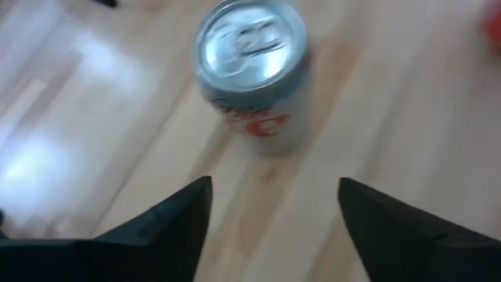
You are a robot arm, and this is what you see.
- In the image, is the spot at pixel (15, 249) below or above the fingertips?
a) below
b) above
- a)
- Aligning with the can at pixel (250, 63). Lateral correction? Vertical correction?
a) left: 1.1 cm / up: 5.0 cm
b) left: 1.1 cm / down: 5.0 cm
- a)
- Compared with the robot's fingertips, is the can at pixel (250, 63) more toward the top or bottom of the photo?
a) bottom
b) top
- b)
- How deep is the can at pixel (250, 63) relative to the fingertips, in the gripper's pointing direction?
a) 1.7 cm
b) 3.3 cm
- b)
